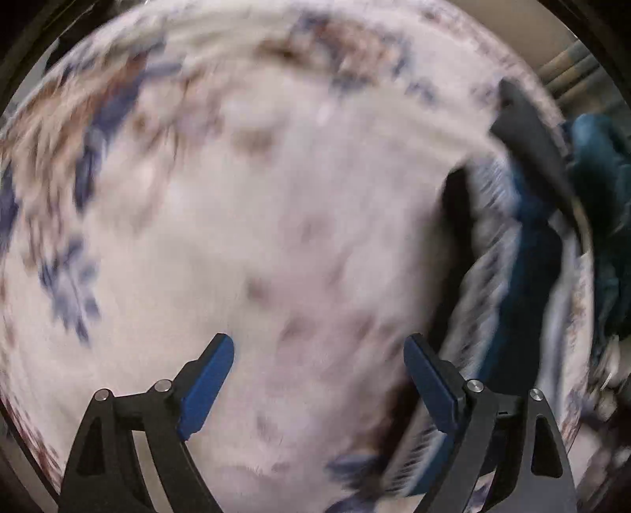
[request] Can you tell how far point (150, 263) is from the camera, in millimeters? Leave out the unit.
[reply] 101
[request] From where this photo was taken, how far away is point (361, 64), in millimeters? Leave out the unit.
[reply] 156
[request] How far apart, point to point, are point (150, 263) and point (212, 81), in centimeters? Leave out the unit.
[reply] 12.9
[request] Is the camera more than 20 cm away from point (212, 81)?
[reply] no
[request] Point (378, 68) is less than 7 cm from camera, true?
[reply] no
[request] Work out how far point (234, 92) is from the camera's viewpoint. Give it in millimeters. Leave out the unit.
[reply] 125
